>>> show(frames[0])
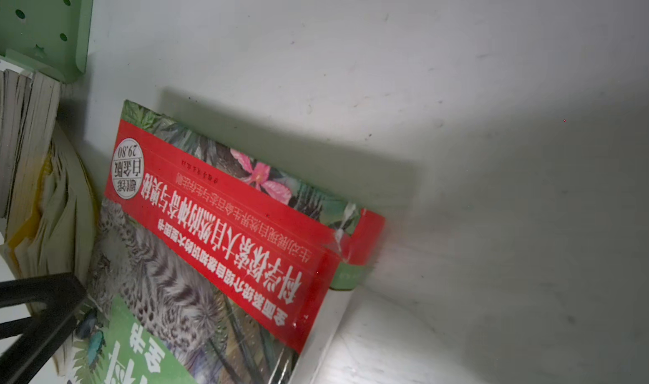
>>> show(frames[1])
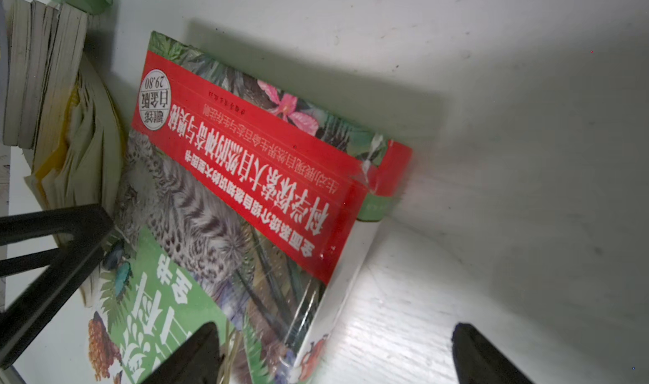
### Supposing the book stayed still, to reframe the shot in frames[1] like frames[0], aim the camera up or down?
Up

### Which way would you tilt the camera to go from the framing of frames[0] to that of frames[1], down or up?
Down

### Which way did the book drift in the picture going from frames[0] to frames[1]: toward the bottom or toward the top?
Toward the top

